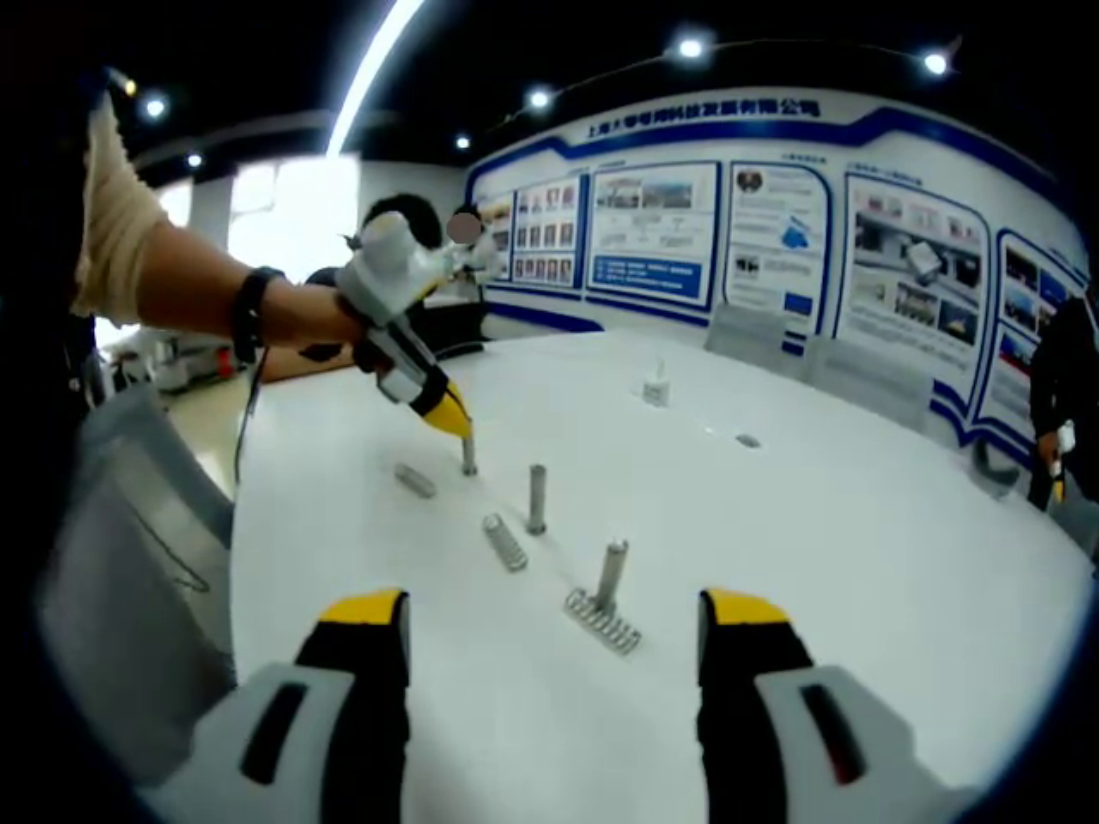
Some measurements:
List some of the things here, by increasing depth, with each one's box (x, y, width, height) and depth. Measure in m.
- metal spring: [565, 589, 76, 67], 0.188 m
- metal spring: [483, 513, 44, 59], 0.243 m
- metal spring: [395, 464, 41, 34], 0.309 m
- small white bottle: [642, 359, 28, 48], 0.544 m
- blue white poster board: [725, 161, 106, 174], 1.591 m
- gray chair: [704, 304, 100, 75], 1.816 m
- blue white poster board: [587, 163, 133, 144], 2.257 m
- blue white poster board: [512, 177, 72, 111], 3.118 m

